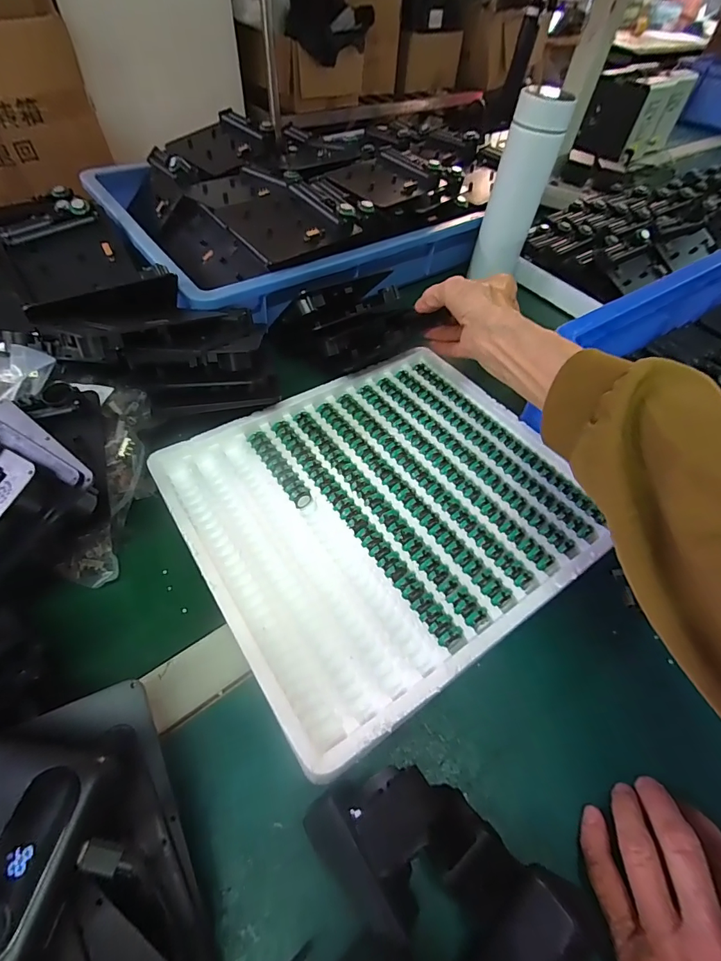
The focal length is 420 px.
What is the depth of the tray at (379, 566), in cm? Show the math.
Opposite edges: (234, 640), (567, 466)
Real size ≈ 32.3 cm
Size in pixels = √((567 − 234)² + (640 − 466)²) = 376 px
Distance from the camera = focal length × real size / size in pixels = 420 × 32.3 / 376 = 36.1 cm
